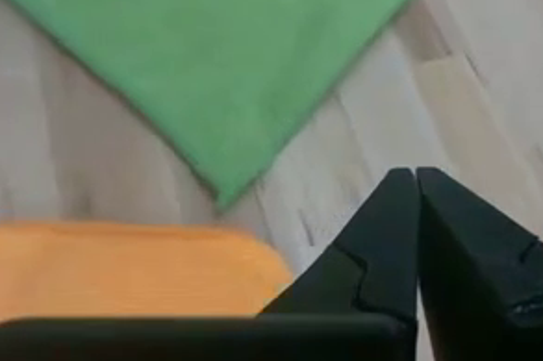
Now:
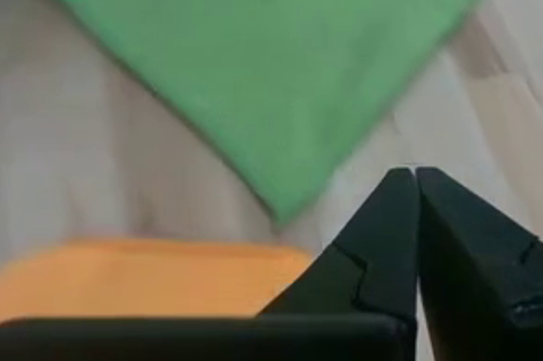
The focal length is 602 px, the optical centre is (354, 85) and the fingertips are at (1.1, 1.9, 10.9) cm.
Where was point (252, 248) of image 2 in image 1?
[194, 230]
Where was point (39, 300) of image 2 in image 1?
out of view
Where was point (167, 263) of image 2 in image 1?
[105, 247]
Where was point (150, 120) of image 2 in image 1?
[86, 101]
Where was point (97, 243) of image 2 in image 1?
[29, 227]
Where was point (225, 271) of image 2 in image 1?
[170, 255]
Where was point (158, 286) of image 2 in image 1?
[96, 270]
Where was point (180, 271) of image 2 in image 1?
[119, 254]
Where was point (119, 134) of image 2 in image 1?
[53, 115]
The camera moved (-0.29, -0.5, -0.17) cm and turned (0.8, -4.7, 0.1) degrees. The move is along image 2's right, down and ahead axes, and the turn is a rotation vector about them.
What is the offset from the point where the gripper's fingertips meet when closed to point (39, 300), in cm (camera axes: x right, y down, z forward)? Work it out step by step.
Match in image 1: out of view, so can't triangulate
Depth ≈ 21.2 cm
Right of the camera ≈ -11.2 cm
Down from the camera ≈ 7.7 cm
Offset = (right, down, depth) - fingertips = (-11.2, 7.7, 21.2) - (1.1, 1.9, 10.9) = (-12.3, 5.8, 10.3) cm
Would closing now pinch that exact spot? no
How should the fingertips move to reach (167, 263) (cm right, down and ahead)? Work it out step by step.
Match in image 1: (105, 247)
Lens distortion: small
Corrected for the turn = (105, 247) rotated by (-0.8, 4.7, -0.1) degrees = (161, 251)
Parallax in y = 251 - 263 = -12 px
Pixels from centre = 251 - 85 = 166 px
Depth = (focal length · move down - pixels from centre · move ahead) / parallax = (602 · (-0.5) - 166 · (-0.17)) / (-12) = (-301 - (-28.22)) / (-12) = -272.78 / (-12) = 22.7 cm
Right of the camera = (x - centre x) · depth / focal length = (167 - 354) · 22.7 / 602 = -7.1 cm
Down from the camera = (y - centre y) · depth / focal length = (263 - 85) · 22.7 / 602 = 6.7 cm
Offset = (right, down, depth) - fingertips = (-7.1, 6.7, 22.7) - (1.1, 1.9, 10.9) = (-8.2, 4.8, 11.8) cm
Would closing now pinch that exact spot? no
